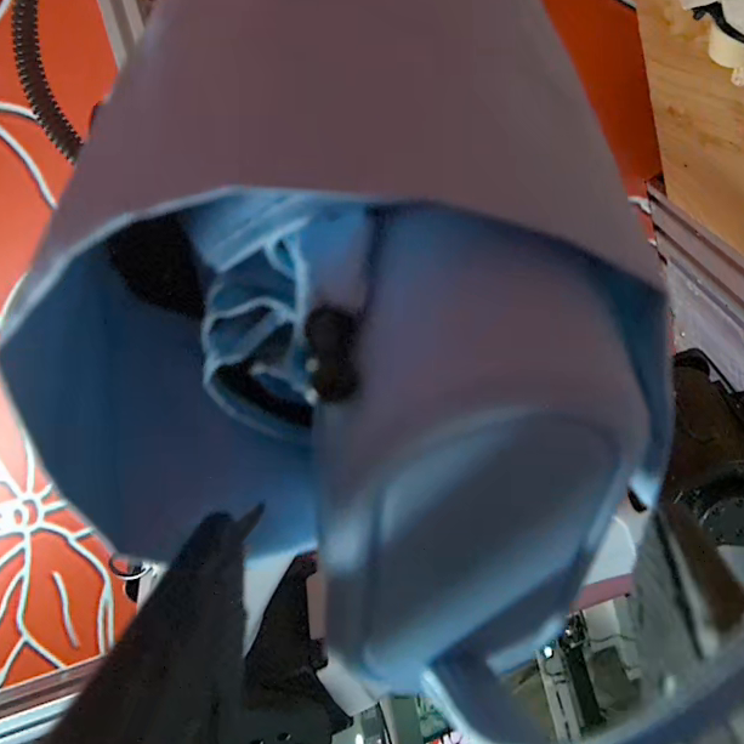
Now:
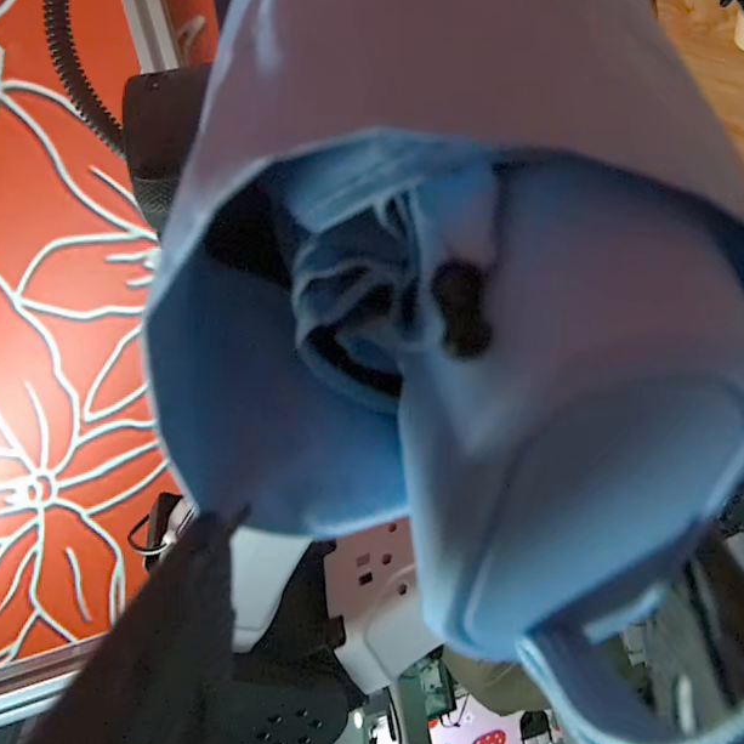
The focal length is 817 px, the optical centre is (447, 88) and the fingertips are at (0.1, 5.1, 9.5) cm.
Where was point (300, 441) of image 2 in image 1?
[219, 473]
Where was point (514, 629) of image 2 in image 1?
[416, 661]
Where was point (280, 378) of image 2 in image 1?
[196, 412]
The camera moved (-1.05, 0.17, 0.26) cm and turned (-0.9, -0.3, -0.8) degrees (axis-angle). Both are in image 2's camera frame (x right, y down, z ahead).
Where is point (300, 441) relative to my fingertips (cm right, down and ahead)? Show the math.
Match in image 1: (219, 473)
Lens distortion: small
Without the rotation = (219, 473) rotated by (0.9, 0.3, 0.8) degrees = (220, 454)
Parallax in x = 220 - 300 = -80 px
Pixels from centre = 220 - 447 = -227 px
Depth = (focal length × move right - pixels from centre × move ahead) / parallax = (817 × (-1.05) - (-227) × 0.26) / (-80) = (-857.85 - (-59.02)) / (-80) = -798.83 / (-80) = 10.0 cm
Right of the camera ≈ -1.8 cm
Down from the camera ≈ 4.0 cm
Offset = (right, down, depth) - fingertips = (-1.8, 4.0, 10.0) - (0.1, 5.1, 9.5) = (-1.9, -1.1, 0.5) cm
Between the fingers? maybe
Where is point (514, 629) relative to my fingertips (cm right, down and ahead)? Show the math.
Match in image 1: (416, 661)
Lens distortion: small
Without the rotation = (416, 661) rotated by (0.9, 0.3, 0.8) degrees = (413, 641)
Parallax in x = 413 - 514 = -101 px
Pixels from centre = 413 - 447 = -34 px
Depth = (focal length × move right - pixels from centre × move ahead) / parallax = (817 × (-1.05) - (-34) × 0.26) / (-101) = (-857.85 - (-8.84)) / (-101) = -849.01 / (-101) = 8.4 cm
Right of the camera ≈ 0.7 cm
Down from the camera ≈ 5.2 cm
Offset = (right, down, depth) - fingertips = (0.7, 5.2, 8.4) - (0.1, 5.1, 9.5) = (0.6, 0.1, -1.1) cm
Between the fingers? yes
